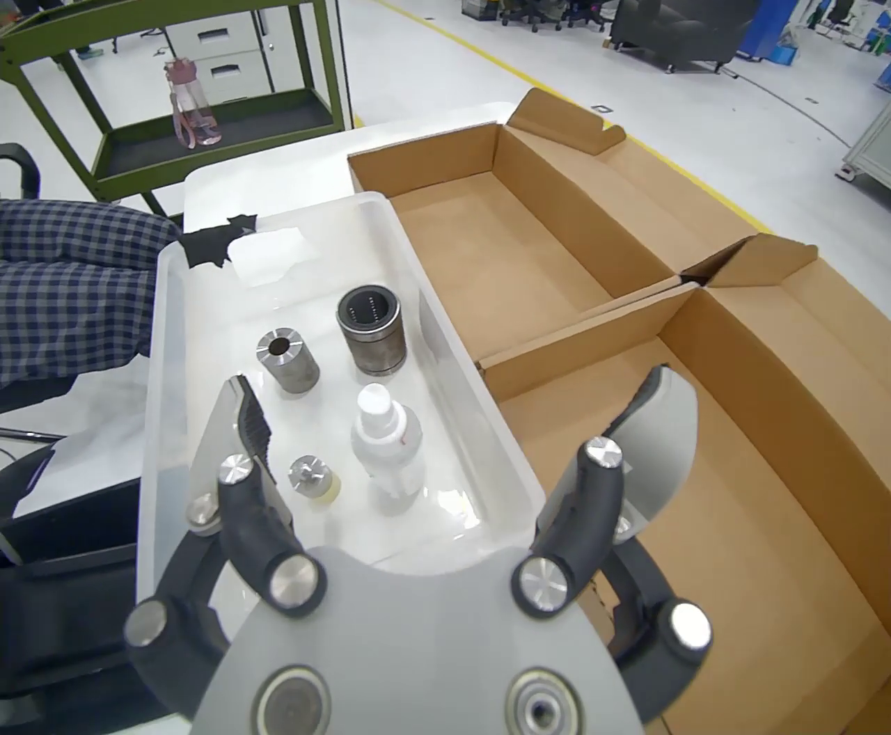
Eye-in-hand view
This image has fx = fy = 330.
### is the white cap over 2 inches wide
No.

